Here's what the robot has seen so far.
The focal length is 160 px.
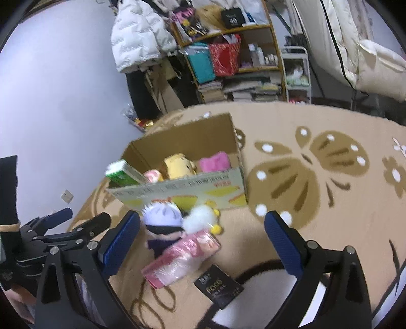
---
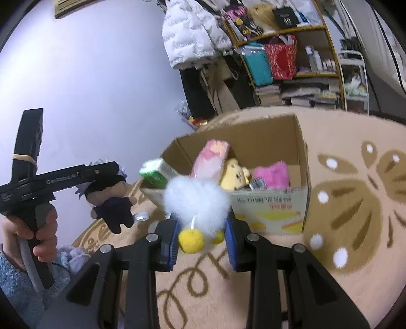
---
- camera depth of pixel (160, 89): 117.7 cm
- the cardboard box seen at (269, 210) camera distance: 15.5 cm
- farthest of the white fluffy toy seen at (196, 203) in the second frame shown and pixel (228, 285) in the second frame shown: pixel (228, 285) in the second frame shown
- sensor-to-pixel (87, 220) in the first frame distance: 38.7 cm
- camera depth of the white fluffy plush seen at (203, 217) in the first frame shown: 23.3 cm
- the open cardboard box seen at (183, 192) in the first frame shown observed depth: 23.6 cm
